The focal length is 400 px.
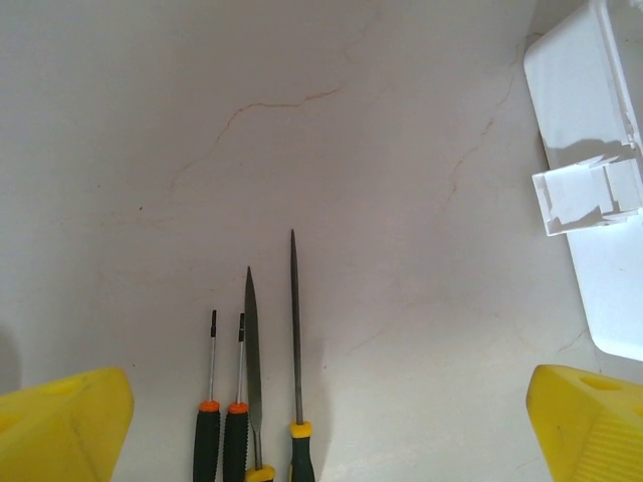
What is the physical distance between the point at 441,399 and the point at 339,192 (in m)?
0.155

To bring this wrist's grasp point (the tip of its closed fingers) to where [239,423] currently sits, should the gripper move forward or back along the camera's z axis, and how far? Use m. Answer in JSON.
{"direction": "forward", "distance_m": 0.123}

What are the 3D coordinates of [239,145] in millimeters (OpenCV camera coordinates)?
(-50, -58, 242)

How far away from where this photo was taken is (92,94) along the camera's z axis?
22.0cm

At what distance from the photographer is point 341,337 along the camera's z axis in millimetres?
249

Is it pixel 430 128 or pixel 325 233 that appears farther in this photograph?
pixel 430 128

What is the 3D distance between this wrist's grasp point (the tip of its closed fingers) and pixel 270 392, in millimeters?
153

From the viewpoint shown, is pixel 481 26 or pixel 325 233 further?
pixel 481 26

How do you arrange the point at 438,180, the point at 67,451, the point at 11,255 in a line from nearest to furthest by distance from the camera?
the point at 67,451, the point at 11,255, the point at 438,180

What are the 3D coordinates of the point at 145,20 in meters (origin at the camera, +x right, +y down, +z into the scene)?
(-0.105, -0.131, 0.233)

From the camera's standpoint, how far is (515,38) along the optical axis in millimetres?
314

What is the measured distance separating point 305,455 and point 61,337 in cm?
14.7

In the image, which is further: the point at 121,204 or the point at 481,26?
the point at 481,26

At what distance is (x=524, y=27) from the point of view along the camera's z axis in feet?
1.043

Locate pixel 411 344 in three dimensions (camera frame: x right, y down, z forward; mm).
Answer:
(59, 70, 262)

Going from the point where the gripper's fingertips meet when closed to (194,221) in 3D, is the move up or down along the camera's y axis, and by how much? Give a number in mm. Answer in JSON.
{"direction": "up", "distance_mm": 46}

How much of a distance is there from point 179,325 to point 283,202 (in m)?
0.095

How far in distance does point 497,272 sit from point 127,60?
0.919 ft

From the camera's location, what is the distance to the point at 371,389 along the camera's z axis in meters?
0.251

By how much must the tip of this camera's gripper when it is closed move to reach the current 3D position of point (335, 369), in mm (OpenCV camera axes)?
(6, 45, 152)

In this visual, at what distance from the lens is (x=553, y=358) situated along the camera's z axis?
0.294m

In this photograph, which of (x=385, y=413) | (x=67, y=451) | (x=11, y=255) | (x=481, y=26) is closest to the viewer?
(x=67, y=451)

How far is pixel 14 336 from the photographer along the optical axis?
0.653ft

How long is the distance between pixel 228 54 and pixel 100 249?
5.49 inches

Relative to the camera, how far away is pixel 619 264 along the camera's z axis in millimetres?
269

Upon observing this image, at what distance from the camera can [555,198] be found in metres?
0.292

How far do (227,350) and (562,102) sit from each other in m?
0.287
